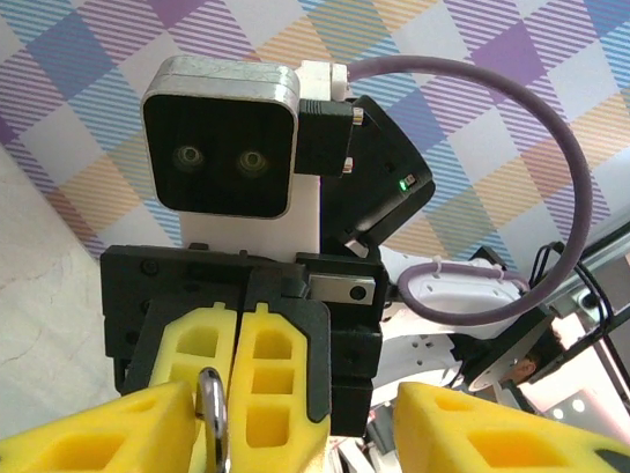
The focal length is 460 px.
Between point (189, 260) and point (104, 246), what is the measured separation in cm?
59.8

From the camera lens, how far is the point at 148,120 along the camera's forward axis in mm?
118

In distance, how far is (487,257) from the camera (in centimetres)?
45.7

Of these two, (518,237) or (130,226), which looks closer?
(130,226)

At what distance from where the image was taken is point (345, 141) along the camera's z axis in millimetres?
135

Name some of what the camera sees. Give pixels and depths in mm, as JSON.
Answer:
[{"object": "shackle", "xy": [213, 419], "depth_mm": 98}]

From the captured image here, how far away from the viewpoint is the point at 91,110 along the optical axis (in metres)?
0.63

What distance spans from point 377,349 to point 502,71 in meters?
0.65

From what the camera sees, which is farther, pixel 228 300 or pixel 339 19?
pixel 339 19

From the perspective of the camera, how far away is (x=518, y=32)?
675 mm

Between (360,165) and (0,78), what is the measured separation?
2.057ft

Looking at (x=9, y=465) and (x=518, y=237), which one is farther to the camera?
(x=518, y=237)

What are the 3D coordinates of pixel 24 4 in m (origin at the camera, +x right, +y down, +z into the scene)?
(-0.393, -0.315, 0.588)

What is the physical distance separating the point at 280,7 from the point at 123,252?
585 millimetres

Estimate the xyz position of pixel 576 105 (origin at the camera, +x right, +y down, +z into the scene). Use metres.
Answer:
(0.401, -0.201, 0.714)

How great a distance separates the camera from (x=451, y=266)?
38.2cm

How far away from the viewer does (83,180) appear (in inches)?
25.66

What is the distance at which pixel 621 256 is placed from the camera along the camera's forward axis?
756 mm
